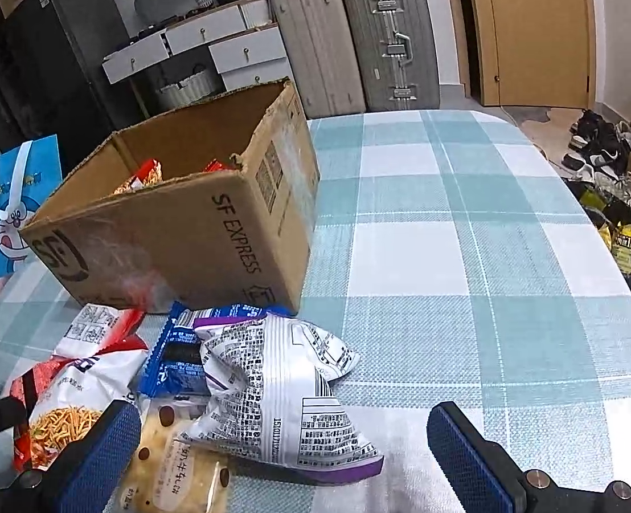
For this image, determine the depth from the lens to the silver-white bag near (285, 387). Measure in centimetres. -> 12.6 centimetres
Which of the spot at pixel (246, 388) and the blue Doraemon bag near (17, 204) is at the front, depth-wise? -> the spot at pixel (246, 388)
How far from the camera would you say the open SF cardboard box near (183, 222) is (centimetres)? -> 17.7 centimetres
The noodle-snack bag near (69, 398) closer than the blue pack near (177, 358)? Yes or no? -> yes
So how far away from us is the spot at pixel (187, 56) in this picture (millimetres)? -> 1682 millimetres
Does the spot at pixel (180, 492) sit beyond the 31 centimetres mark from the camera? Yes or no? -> no
